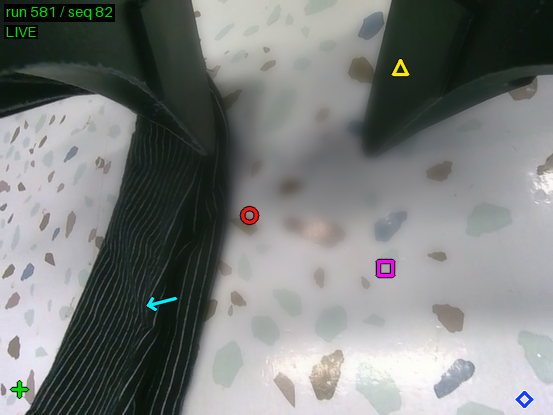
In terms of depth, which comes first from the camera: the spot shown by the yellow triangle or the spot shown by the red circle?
spot shown by the yellow triangle
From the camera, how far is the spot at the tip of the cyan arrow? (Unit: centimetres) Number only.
18
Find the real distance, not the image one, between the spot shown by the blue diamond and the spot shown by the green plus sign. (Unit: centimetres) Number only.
30
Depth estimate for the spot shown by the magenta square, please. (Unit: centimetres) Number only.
13
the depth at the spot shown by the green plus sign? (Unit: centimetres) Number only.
24
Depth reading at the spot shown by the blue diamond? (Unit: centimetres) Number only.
10
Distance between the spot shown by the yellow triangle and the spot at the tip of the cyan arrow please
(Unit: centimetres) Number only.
17
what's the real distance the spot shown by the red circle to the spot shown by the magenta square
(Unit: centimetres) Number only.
7
